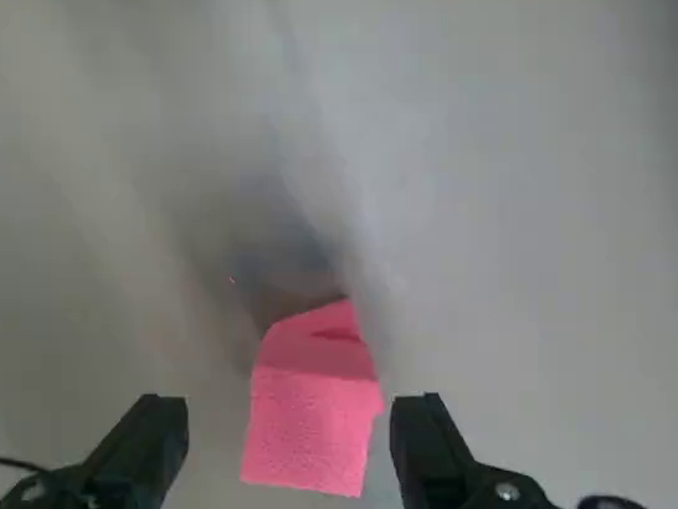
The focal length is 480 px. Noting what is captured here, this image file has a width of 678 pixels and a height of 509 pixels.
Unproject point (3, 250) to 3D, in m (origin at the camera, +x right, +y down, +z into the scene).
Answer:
(-0.240, -0.003, 0.332)

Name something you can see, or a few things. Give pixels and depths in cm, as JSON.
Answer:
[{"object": "small red-pink rectangular block", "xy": [313, 406], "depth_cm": 22.8}]

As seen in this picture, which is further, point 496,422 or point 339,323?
point 496,422

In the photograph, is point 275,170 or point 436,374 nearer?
point 275,170

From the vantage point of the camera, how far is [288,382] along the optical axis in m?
0.227

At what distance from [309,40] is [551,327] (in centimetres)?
26.5

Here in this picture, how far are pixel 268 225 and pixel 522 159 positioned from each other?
182 millimetres

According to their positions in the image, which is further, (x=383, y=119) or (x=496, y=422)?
(x=496, y=422)

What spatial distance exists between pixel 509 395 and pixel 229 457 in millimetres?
215

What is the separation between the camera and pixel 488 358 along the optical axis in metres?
0.354

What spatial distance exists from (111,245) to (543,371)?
1.070 ft

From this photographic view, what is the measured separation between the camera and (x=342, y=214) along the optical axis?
13.28 inches

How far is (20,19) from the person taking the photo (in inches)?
12.37

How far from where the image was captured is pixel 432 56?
1.070ft

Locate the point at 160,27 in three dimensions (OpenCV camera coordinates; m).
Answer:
(-0.120, -0.153, 0.318)

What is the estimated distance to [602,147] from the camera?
0.337 metres

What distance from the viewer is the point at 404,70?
1.071ft

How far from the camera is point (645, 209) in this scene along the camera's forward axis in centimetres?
34.4
